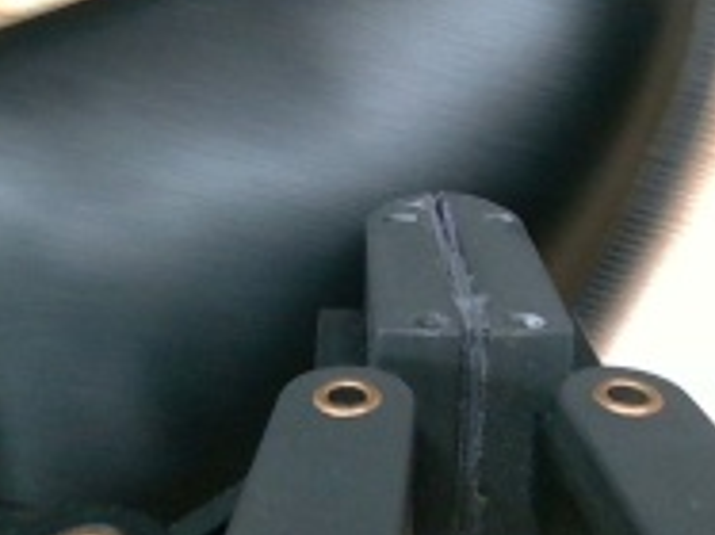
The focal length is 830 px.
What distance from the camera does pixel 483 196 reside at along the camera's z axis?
109mm

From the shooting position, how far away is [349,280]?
0.108 meters

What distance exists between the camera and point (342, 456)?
0.214 ft

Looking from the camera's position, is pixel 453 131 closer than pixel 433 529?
No

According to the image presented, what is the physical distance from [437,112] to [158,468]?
0.058 metres

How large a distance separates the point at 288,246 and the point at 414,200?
0.058 ft

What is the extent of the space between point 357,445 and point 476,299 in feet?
0.075

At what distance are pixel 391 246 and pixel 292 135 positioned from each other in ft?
0.123

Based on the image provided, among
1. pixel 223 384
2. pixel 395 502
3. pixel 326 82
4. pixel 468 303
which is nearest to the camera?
pixel 395 502

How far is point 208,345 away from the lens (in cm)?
10.7

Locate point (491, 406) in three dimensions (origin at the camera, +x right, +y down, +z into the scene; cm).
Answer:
(1.3, 1.3, 8.1)

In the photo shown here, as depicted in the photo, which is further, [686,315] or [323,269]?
[686,315]

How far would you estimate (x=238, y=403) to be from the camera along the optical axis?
4.13 inches

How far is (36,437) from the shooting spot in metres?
0.106

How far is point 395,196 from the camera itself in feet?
0.356

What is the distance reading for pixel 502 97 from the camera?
0.360 ft

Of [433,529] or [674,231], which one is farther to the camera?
[674,231]

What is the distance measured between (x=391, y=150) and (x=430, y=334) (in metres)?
0.039

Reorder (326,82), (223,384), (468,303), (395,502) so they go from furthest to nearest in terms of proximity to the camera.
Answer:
(326,82), (223,384), (468,303), (395,502)

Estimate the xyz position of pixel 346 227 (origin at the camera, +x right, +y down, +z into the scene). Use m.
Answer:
(-0.001, -0.005, 0.109)

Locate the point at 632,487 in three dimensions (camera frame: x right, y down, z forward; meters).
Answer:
(0.020, 0.016, 0.061)

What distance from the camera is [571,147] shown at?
111mm
